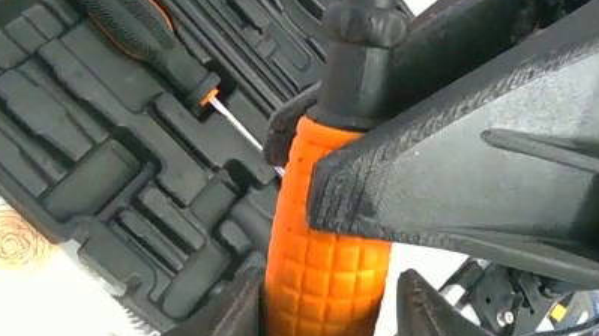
As a diptych made by cutting this image in two, which panel shows the part of the tool case @ (78, 134), right or left? Answer: Left.
After a top-bottom mirror of this image, would the part of the tool case @ (78, 134) sit in the left or right half? Answer: Left.
